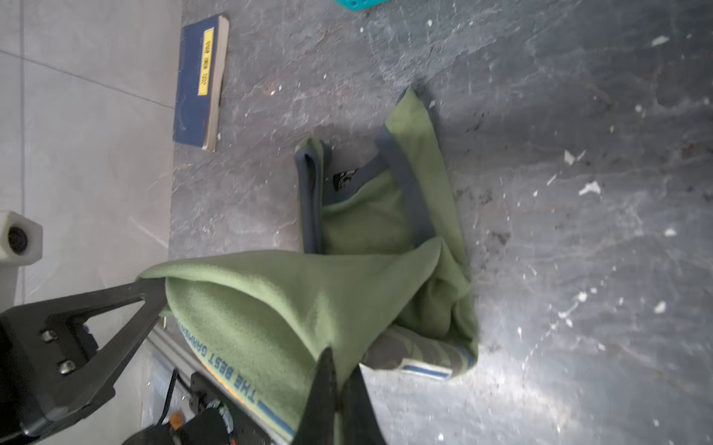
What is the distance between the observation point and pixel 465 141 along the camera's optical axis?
0.713 feet

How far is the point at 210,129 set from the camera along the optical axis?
1.292ft

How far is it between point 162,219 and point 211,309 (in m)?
0.52

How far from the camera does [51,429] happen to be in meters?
0.13

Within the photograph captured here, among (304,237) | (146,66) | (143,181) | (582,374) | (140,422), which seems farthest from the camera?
(140,422)

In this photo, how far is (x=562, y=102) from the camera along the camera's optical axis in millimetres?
184

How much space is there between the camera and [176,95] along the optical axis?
1.470ft

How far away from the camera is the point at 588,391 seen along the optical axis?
7.11 inches

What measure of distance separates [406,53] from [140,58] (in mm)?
502

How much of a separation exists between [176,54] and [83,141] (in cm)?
22.6

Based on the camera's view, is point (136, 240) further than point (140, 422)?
No

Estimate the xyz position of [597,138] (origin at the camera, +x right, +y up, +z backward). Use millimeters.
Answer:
(177, 55, -174)

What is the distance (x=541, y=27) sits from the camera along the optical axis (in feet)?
0.62

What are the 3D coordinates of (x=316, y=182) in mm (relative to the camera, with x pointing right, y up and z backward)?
(-30, 40, -265)

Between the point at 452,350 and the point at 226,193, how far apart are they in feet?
1.20

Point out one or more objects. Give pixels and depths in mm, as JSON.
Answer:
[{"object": "blue book", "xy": [199, 81], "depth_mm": 405}, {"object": "dark-trimmed straps", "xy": [401, 173], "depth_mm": 235}]

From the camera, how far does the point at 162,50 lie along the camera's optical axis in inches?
18.82

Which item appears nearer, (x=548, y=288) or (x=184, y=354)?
(x=548, y=288)
